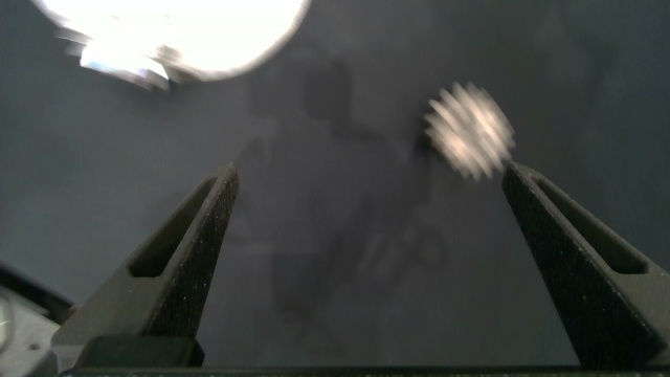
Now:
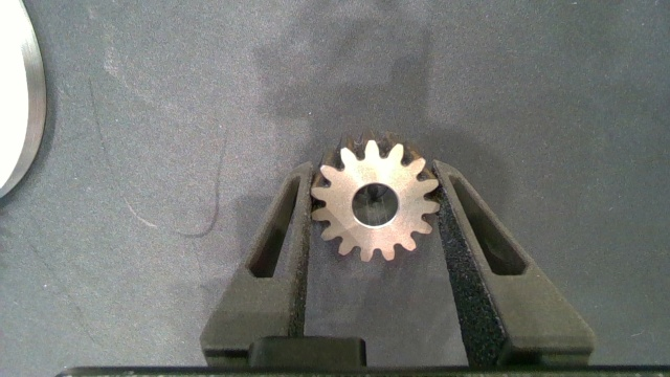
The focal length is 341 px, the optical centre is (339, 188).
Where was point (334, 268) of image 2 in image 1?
[404, 169]
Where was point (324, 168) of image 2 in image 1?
[445, 91]
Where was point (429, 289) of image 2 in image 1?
[456, 198]
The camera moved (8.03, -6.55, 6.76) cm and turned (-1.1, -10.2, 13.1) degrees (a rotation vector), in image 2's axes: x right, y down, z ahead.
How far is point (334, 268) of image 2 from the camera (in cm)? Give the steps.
Same point in image 1: (404, 169)
Lens distortion: small
With the camera's turn undone = (404, 169) rotated by (1.1, 10.2, -13.1) degrees = (462, 139)
Parallax in y = 139 - 268 = -129 px
Pixels from centre = 139 - 188 = -49 px
Depth = (focal length * move down - pixels from centre * move ahead) / parallax = (341 * (-6.55) - (-49) * 6.76) / (-129) = (-2233.55 - (-331.24)) / (-129) = -1902.31 / (-129) = 14.7 cm
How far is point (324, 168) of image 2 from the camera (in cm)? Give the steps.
Same point in image 1: (445, 91)
Lens distortion: small
With the camera's turn undone = (445, 91) rotated by (1.1, 10.2, -13.1) degrees = (488, 46)
Parallax in x = 488 - 324 = 164 px
Pixels from centre = 488 - 339 = 149 px
Depth = (focal length * move right - pixels from centre * move ahead) / parallax = (341 * 8.03 - 149 * 6.76) / 164 = (2738.23 - 1007.24) / 164 = 1730.99 / 164 = 10.6 cm
